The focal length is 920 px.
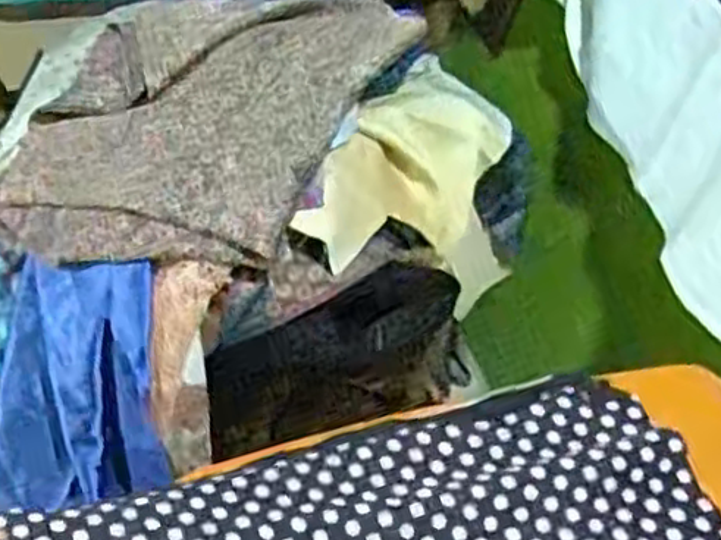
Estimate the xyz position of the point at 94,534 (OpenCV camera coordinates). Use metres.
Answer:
(-0.173, 0.172, 0.588)

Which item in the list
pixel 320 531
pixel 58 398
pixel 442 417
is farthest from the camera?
pixel 58 398

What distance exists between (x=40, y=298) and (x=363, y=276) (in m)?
0.35

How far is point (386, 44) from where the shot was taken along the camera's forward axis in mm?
1059

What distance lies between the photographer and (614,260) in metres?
1.48

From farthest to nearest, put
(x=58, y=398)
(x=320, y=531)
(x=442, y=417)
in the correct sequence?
(x=58, y=398) → (x=442, y=417) → (x=320, y=531)

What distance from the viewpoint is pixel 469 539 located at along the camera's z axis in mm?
676

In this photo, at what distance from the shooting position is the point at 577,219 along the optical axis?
1484 mm

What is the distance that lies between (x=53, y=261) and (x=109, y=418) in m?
0.19

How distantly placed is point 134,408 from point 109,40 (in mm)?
465

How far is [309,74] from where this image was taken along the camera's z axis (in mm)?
1001

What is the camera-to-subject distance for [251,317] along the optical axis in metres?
0.97

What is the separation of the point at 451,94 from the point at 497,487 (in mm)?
580

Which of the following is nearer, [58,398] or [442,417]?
[442,417]

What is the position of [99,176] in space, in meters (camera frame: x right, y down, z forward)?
(-0.285, -0.102, 0.976)

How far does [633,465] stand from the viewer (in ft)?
2.40

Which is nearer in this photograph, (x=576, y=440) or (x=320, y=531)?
(x=320, y=531)

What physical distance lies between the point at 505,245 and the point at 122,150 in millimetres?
560

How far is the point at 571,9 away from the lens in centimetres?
122.7

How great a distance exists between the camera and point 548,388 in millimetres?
768

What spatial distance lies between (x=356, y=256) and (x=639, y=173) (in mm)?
353

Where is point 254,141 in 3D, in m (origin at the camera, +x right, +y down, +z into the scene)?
(-0.112, -0.136, 0.963)
